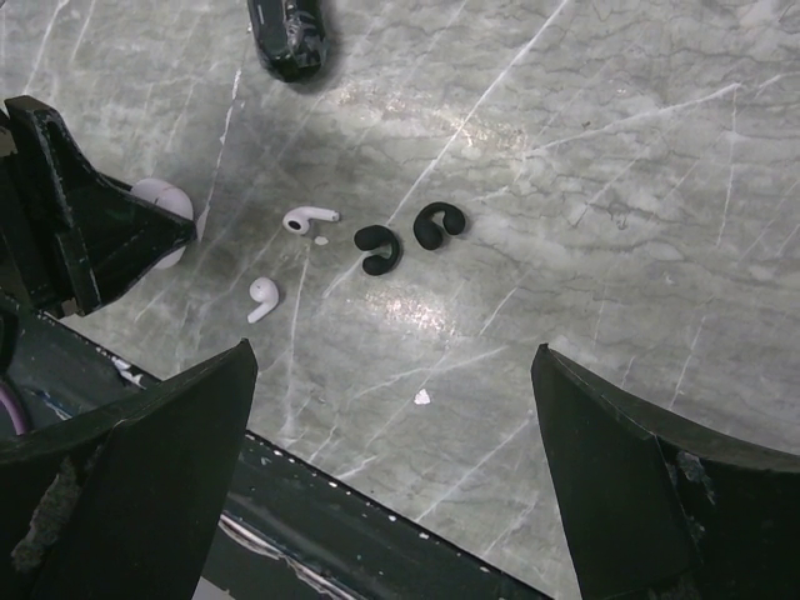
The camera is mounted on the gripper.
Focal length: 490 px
sideways alignment to the white earbud near column 265, row 293 = 80 mm left.
side shift to align with the black earbud near column 429, row 236 = 15 mm right.
the white earbud near column 265, row 293 along-axis offset from the fingertips = 106 mm.
fingertip plane to the black earbud near column 429, row 236 = 103 mm.
